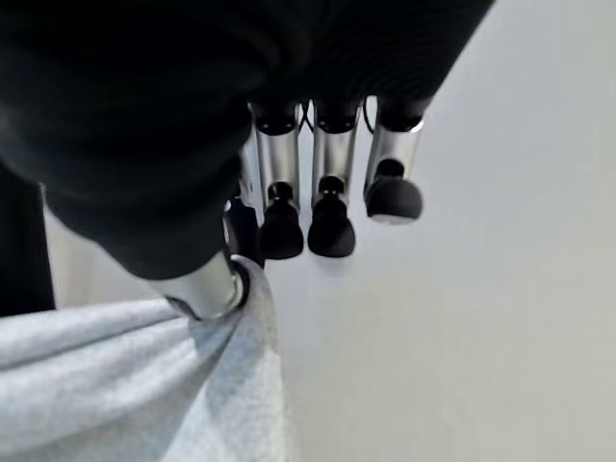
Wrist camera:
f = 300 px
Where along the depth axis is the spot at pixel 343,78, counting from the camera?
71 mm
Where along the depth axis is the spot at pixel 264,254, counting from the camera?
136 mm
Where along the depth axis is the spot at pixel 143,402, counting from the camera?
135 mm
